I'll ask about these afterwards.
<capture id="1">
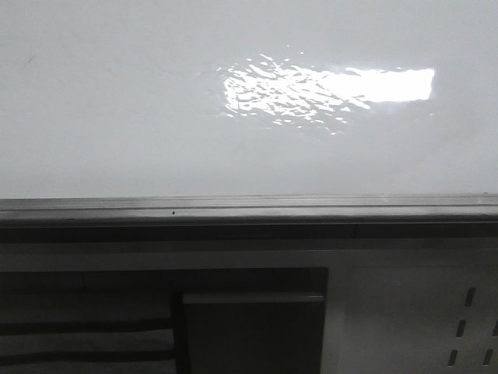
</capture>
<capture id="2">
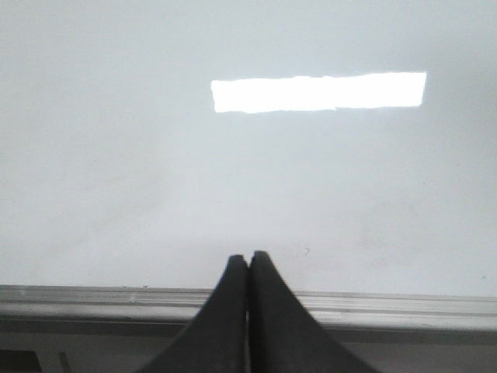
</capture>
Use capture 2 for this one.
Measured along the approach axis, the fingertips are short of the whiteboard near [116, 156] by 16 centimeters.
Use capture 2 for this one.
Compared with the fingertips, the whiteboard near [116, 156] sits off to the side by 9 centimeters to the left.
